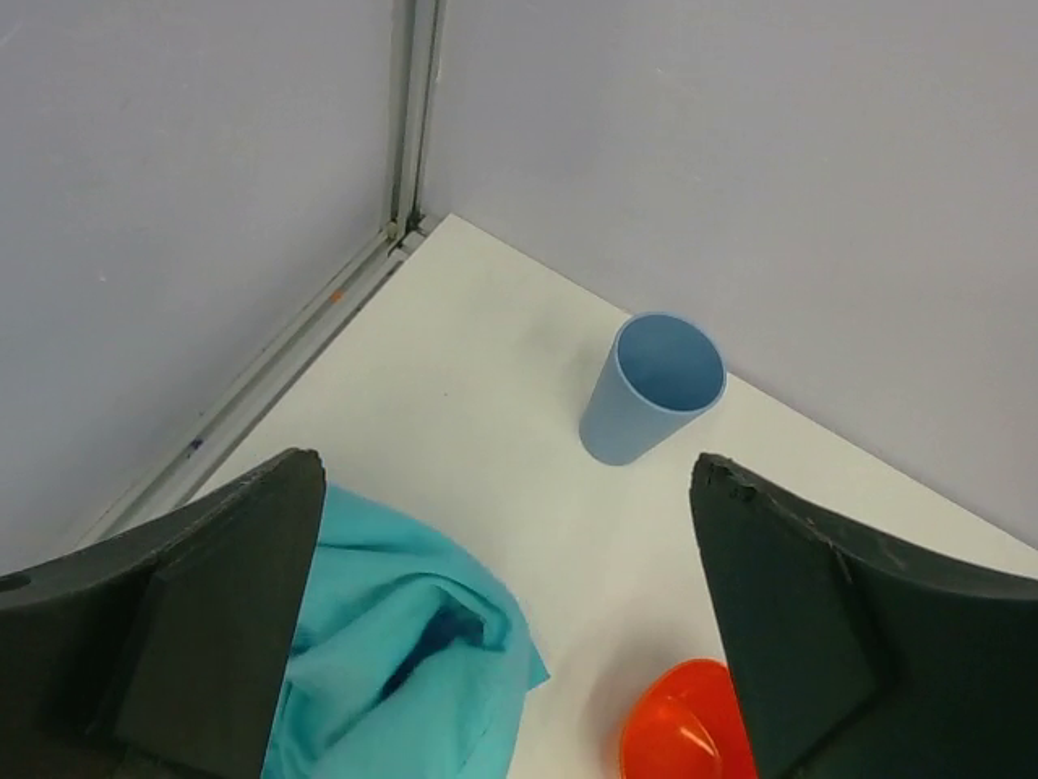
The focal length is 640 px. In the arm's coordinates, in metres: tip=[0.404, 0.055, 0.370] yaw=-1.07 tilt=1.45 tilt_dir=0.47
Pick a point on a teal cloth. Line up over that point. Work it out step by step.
Teal cloth: at (398, 666)
Spot straight below the gripper: (400, 677)
Error right in the image ~ -0.002 m
Error up in the image ~ 0.006 m
Image right, in the arm's axes = (cos(yaw), sin(yaw)) = (cos(-1.07), sin(-1.07)) = (0.480, -0.877)
Image up, in the arm's axes = (-sin(yaw), cos(yaw)) = (0.877, 0.480)
Move = error right * image right + error up * image up = -0.002 * (0.480, -0.877) + 0.006 * (0.877, 0.480) = (0.004, 0.005) m
New position = tip + move = (0.404, 0.055) + (0.004, 0.005) = (0.408, 0.060) m
Length of the move = sqrt(0.004**2 + 0.005**2) = 0.006 m
Already lined up (within 0.02 m)? 0.006 < 0.02, so yes
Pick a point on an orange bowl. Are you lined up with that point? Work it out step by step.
Orange bowl: at (690, 732)
Spot straight below the gripper: (400, 677)
Error right in the image ~ 0.210 m
Error up in the image ~ -0.027 m
Image right, in the arm's axes = (cos(yaw), sin(yaw)) = (cos(-1.07), sin(-1.07)) = (0.480, -0.877)
Image up, in the arm's axes = (-sin(yaw), cos(yaw)) = (0.877, 0.480)
Move = error right * image right + error up * image up = 0.210 * (0.480, -0.877) + (-0.027) * (0.877, 0.480) = (0.077, -0.197) m
New position = tip + move = (0.404, 0.055) + (0.077, -0.197) = (0.481, -0.142) m
Length of the move = sqrt(0.077**2 + (-0.197)**2) = 0.212 m
Lined up (within 0.02 m)? 0.212 >= 0.02, so no
